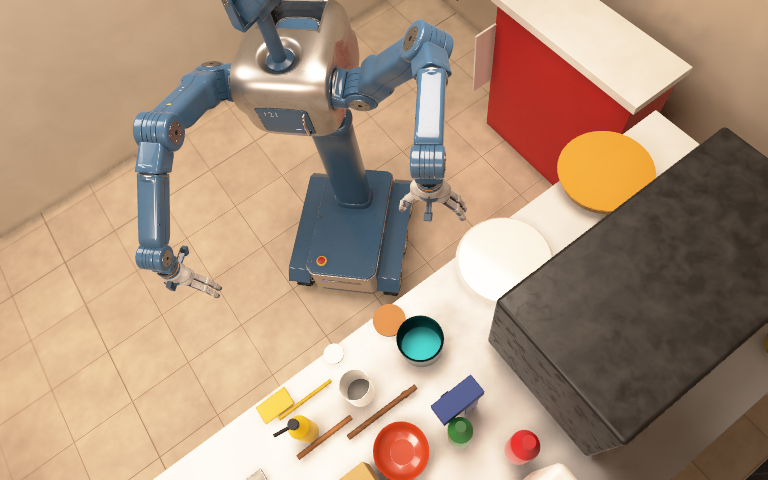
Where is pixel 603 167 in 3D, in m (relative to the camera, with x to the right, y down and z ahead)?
(0.694, -0.229, 1.747)

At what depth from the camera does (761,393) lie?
1470 mm

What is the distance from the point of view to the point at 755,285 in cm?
123.5

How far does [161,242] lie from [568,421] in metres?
1.113

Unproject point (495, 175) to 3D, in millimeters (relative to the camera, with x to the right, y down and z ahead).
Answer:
(580, -335, 2872)

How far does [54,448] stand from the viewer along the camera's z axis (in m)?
2.520

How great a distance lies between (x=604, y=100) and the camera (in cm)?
208.9

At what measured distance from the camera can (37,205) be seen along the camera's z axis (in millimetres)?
3036

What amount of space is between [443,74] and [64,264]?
257.0 cm

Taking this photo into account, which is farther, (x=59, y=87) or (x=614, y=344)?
(x=59, y=87)

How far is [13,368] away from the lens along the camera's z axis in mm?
2709

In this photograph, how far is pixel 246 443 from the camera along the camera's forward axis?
156.1 centimetres

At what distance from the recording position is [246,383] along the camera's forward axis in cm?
255.0

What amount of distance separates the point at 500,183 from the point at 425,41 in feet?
5.607

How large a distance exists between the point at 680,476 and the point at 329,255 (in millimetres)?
1695

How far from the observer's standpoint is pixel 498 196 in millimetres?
2819

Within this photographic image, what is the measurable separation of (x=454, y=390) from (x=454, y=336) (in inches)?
10.07

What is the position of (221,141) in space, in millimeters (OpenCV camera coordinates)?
(-931, -564, 3164)

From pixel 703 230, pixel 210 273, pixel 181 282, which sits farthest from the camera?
pixel 210 273

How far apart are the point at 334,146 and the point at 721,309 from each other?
1.386m

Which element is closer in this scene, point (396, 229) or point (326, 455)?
point (326, 455)

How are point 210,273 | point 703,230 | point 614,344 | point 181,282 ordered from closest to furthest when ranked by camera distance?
1. point 614,344
2. point 703,230
3. point 181,282
4. point 210,273

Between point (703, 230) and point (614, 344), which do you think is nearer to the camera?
point (614, 344)
